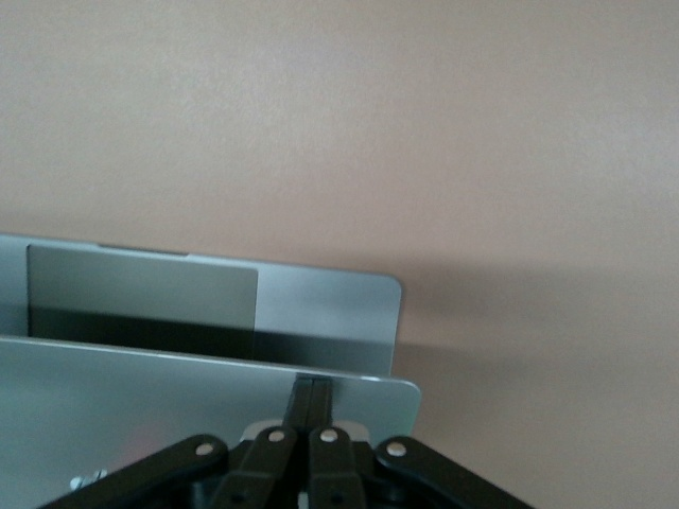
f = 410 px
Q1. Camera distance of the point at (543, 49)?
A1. The depth is 22.6 cm.

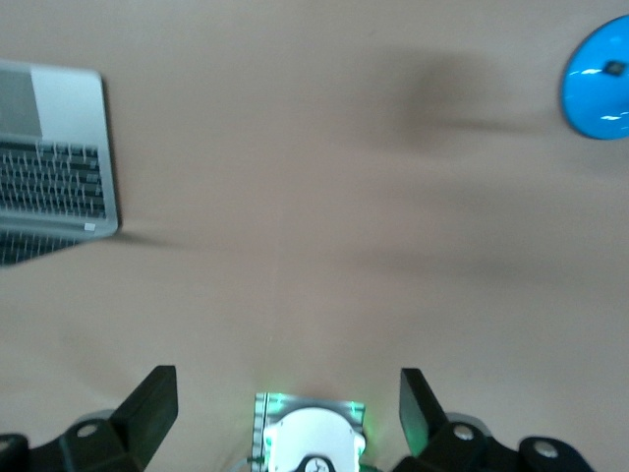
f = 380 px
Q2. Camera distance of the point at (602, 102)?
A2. The depth is 45.6 cm.

